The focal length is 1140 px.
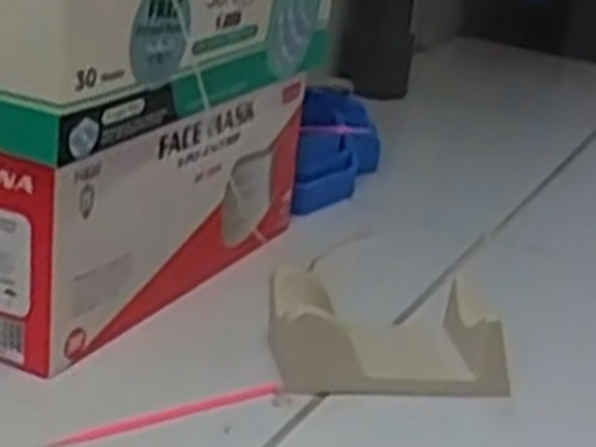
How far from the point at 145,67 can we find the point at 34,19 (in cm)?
5.1

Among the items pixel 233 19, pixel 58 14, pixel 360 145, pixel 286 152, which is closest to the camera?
pixel 58 14

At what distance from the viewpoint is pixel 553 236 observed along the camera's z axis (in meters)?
0.606

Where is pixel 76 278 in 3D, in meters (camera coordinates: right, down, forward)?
(-0.081, 0.020, 0.417)

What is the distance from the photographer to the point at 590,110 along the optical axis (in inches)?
39.77

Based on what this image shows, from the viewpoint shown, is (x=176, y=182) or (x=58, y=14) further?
(x=176, y=182)

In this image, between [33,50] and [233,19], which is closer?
[33,50]

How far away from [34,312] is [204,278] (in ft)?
0.333

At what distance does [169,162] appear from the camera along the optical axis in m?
0.451

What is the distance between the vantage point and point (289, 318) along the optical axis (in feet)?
1.370

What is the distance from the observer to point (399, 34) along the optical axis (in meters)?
0.875

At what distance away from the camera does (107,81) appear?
0.388m

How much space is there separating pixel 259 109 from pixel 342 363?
134 mm

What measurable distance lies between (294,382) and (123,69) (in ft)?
0.431

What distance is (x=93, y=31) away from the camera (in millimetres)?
373

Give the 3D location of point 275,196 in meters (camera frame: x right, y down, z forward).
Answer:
(-0.011, -0.013, 0.556)

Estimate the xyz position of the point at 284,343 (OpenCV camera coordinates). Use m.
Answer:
(-0.005, 0.044, 0.419)

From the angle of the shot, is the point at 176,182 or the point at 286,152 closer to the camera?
the point at 176,182

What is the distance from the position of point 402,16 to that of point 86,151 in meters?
0.506

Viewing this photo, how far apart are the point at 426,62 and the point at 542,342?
455mm

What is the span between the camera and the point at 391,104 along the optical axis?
841 mm

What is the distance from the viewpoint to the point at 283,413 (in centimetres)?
42.2

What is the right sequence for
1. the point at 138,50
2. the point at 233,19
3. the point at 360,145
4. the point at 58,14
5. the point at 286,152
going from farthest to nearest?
the point at 360,145 → the point at 286,152 → the point at 233,19 → the point at 138,50 → the point at 58,14
